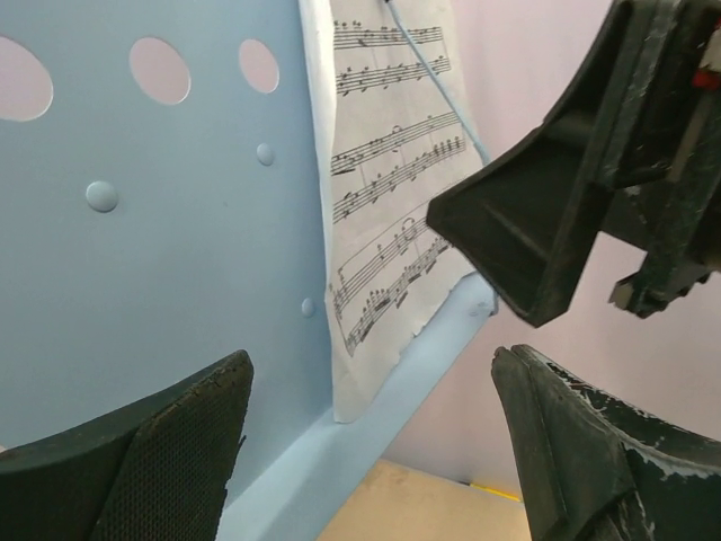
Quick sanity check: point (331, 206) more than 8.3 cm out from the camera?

Yes.

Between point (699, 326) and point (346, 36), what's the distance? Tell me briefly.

It's about 44.8 cm.

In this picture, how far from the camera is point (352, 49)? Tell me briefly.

Its depth is about 23.0 cm.

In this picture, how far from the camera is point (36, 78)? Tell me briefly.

Roughly 13.1 cm.

